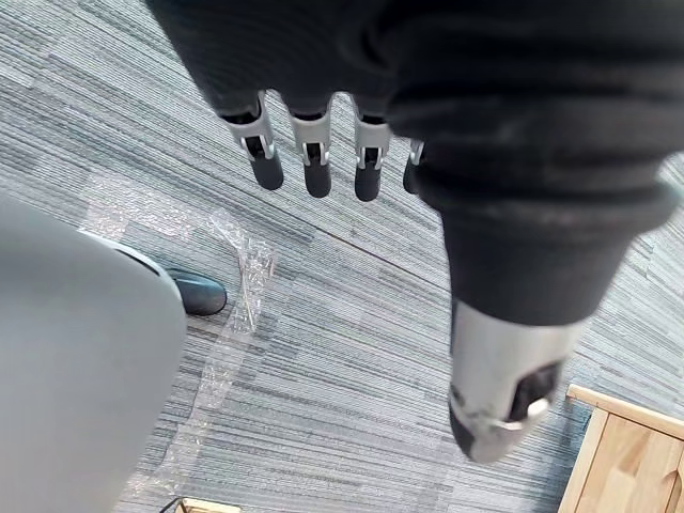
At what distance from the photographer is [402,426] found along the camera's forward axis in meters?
0.703

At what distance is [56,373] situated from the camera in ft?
0.553

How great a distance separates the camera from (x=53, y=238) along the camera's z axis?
17.0 centimetres

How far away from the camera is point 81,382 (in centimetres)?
18.2

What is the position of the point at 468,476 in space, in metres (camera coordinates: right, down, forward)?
(0.286, 0.501, 0.768)

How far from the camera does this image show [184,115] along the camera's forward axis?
0.555 metres

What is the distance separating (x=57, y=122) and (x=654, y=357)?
1.639m

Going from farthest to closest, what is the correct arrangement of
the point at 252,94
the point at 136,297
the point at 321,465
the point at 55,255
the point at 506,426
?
the point at 321,465 > the point at 136,297 > the point at 55,255 > the point at 252,94 > the point at 506,426

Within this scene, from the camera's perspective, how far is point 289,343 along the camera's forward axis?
24.43 inches

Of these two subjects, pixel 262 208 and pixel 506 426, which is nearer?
pixel 506 426

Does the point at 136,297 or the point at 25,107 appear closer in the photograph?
the point at 136,297

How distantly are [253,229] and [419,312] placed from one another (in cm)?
39.4

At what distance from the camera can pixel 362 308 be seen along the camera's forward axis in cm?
66.7

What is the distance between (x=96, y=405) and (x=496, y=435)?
0.768ft

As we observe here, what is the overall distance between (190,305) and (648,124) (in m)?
0.594

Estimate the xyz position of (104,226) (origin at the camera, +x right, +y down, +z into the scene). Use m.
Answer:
(-0.393, -0.065, 0.518)

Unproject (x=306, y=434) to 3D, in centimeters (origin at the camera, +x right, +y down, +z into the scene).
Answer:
(-8.4, 33.0, 63.2)

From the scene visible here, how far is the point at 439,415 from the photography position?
0.738 metres

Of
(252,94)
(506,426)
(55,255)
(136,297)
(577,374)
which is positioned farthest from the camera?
(577,374)

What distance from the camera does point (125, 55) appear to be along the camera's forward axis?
0.522 meters

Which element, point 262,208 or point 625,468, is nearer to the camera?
point 262,208

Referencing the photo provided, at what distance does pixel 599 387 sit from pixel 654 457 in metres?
0.256

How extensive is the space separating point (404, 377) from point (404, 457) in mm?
176
